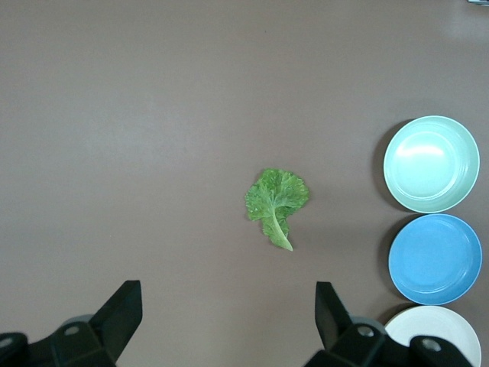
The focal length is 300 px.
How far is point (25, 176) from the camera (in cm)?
61.3
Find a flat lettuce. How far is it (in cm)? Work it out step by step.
Location: (275, 200)
Endpoints: (265, 235), (284, 170)
Apparent size = √((284 - 265)² + (235 - 170)²) = 68 px
True size ≈ 14.2 cm
Depth = focal length · true size / apparent size = 300 · 14.2 / 68 = 62.6 cm
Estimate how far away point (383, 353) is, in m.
0.098
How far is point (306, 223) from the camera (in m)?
0.633
